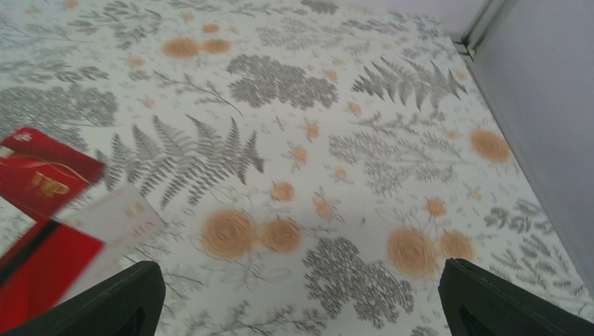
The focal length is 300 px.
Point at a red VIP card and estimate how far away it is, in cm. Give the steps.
Position in the image: (48, 171)
Edges: (24, 212), (59, 143)
Apparent span = √((59 − 24)² + (212 − 143)²) = 77 px
Physical span ≈ 6.2 cm
Depth = focal length × physical span ÷ apparent span = 300 × 6.2 ÷ 77 = 24.2 cm
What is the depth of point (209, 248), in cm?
21.9
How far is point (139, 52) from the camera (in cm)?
33.2
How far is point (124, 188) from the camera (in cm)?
23.7
